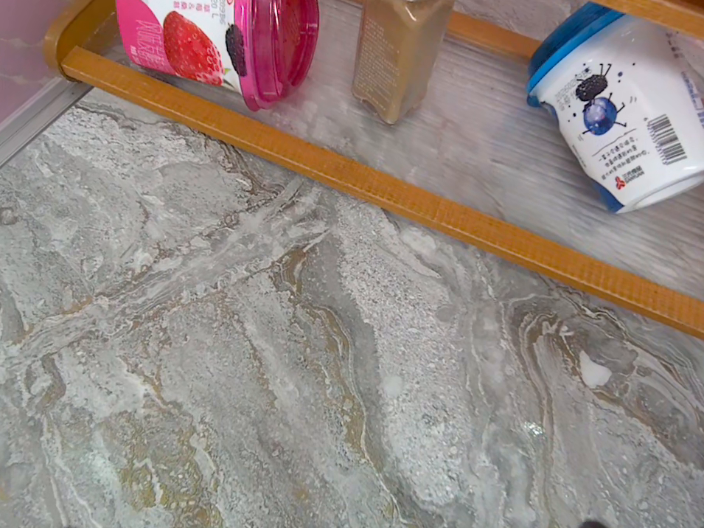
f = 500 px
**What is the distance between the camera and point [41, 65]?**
Estimated at 37.9 cm.

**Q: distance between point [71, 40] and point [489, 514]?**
I get 39.0 cm.

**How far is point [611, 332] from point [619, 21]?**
I get 17.6 cm.

